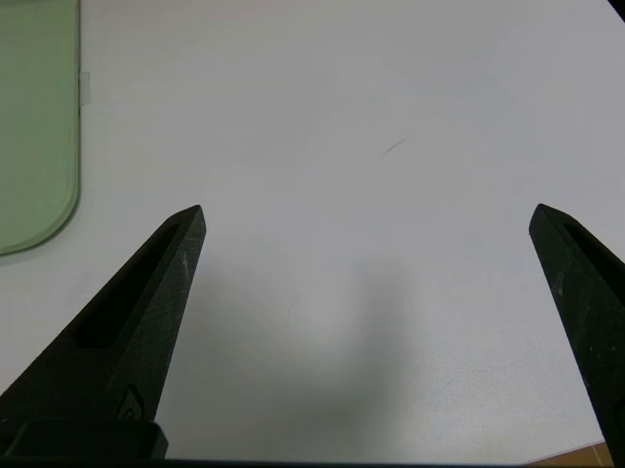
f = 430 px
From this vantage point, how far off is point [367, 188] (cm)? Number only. 25.9
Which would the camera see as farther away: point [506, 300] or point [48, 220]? point [48, 220]
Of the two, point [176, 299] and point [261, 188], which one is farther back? point [261, 188]
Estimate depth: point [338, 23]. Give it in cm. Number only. 32.0
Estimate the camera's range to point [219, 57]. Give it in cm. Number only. 31.1
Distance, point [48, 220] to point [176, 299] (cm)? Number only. 20.5
